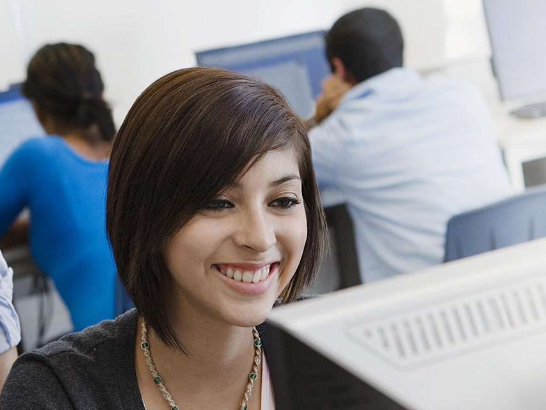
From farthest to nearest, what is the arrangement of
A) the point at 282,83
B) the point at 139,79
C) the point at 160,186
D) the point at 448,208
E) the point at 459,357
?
the point at 139,79 → the point at 282,83 → the point at 448,208 → the point at 160,186 → the point at 459,357

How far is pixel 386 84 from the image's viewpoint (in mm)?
2093

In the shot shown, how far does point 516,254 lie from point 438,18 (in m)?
3.19

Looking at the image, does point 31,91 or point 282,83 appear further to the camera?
point 282,83

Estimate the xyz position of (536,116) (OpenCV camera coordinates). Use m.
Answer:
(0.87, -0.29, 2.70)

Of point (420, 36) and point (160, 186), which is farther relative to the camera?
point (420, 36)

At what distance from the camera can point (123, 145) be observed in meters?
0.92

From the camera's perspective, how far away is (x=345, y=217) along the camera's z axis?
8.83 feet

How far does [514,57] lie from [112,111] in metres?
1.39

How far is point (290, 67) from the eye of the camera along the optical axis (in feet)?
9.14

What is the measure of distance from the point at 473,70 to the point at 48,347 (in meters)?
2.72

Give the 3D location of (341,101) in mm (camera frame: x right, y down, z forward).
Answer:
(174, -262, 2138)

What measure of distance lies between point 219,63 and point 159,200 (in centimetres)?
185

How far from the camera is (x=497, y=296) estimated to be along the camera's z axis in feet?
1.35

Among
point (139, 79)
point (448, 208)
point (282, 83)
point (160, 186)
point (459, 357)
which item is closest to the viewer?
point (459, 357)

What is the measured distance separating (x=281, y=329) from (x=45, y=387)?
0.58 metres

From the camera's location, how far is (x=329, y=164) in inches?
83.4

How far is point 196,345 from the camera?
0.98 metres

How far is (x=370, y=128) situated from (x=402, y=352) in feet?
5.46

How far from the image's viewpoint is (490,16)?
9.05 feet

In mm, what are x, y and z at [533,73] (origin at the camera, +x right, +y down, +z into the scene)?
(916, -464, 2881)

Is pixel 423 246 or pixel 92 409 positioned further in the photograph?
pixel 423 246

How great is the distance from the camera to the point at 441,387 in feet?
1.35
